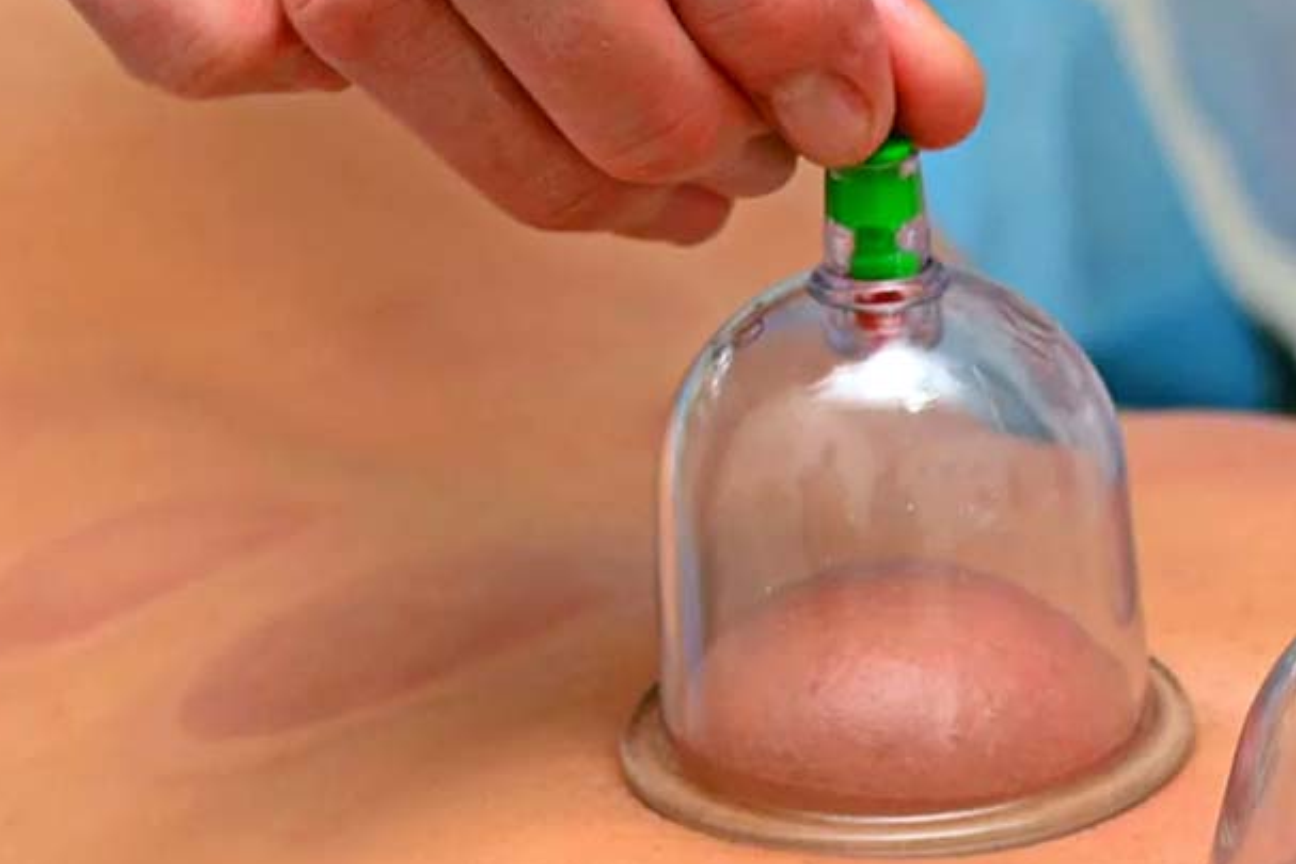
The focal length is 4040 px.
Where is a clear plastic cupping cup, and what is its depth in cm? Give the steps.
Position in the image: (897, 560)
Opposite edges: (867, 161), (919, 852)
Apparent size = sqrt((919 - 867)^2 + (852 - 161)^2) = 693 px
Actual size: about 7.6 cm
Depth = focal length * actual size / apparent size = 4040 * 7.6 / 693 = 44.3 cm
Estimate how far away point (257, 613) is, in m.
0.48
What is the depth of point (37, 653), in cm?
46.9
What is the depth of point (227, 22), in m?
0.42
